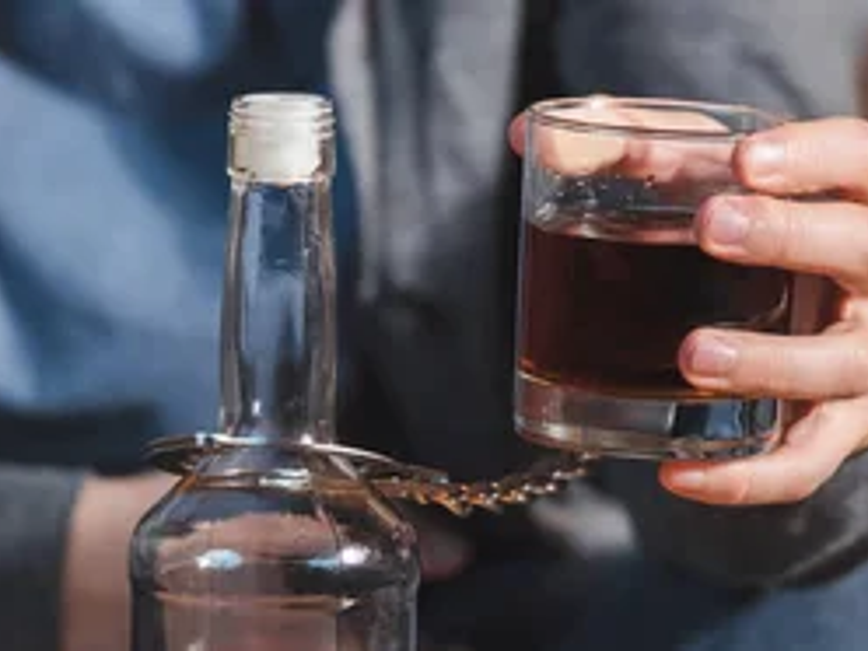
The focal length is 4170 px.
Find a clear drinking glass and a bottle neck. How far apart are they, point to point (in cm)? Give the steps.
Clear drinking glass: at (635, 281), depth: about 118.4 cm
Bottle neck: at (278, 313), depth: about 111.6 cm
Difference in the image plane: about 10.5 cm
Depth difference = 118.4 - 111.6 = 6.8 cm
Total distance = sqrt(difference in the image plane^2 + depth difference^2) = sqrt(10.5^2 + 6.8^2) = 12.5 cm
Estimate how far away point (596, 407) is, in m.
1.182
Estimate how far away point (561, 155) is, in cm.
117.7
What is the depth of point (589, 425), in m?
1.182
